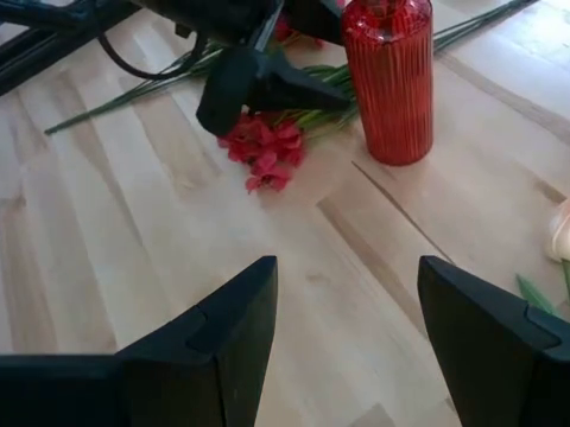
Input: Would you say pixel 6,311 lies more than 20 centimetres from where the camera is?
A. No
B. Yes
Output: B
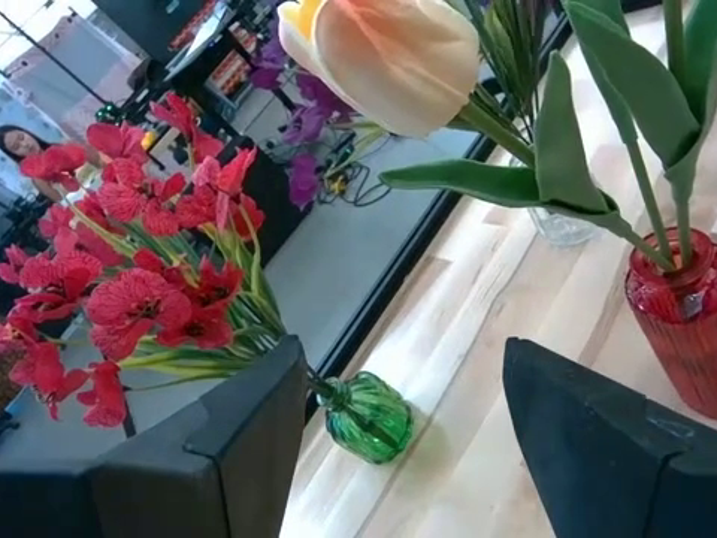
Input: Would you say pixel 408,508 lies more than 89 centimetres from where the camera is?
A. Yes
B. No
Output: B
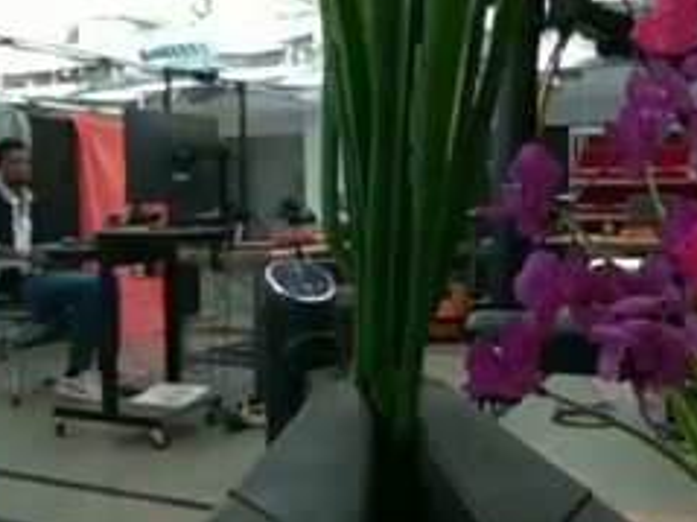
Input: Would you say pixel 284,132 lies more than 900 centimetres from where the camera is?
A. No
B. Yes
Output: A
